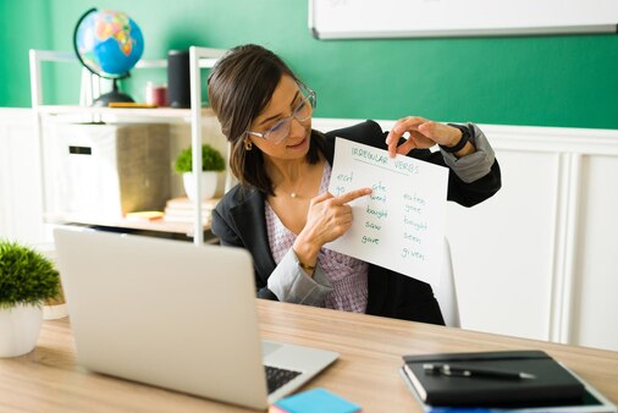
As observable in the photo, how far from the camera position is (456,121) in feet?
7.99

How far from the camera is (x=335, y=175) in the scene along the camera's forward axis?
139 centimetres

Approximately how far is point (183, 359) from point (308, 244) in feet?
1.74

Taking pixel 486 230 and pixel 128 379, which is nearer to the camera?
pixel 128 379

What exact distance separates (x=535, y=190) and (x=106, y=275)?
176 centimetres

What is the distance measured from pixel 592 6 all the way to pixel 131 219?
1.82 meters

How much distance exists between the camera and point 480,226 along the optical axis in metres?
2.46

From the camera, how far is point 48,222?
294cm

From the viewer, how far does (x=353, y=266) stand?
159cm

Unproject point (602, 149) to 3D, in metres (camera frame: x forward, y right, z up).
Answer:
(2.22, 0.95, 0.18)

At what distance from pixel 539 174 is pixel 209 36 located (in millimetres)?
1434

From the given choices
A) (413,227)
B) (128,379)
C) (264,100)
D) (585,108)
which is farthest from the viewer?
(585,108)

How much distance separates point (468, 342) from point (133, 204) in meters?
1.95

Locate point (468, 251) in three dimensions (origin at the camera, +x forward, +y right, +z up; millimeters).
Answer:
(2492, 578, -162)

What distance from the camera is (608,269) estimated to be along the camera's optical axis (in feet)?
7.50

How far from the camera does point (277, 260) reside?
161cm

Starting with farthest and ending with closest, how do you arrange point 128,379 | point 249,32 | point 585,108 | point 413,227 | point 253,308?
point 249,32, point 585,108, point 413,227, point 128,379, point 253,308

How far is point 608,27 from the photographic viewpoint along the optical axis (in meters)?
2.15

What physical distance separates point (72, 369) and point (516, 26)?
1.82 m

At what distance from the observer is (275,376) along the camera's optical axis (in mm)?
980

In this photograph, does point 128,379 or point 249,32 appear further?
point 249,32

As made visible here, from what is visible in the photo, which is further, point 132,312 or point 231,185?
point 231,185

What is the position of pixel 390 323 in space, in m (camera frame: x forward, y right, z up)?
(1.24, 0.15, -0.21)
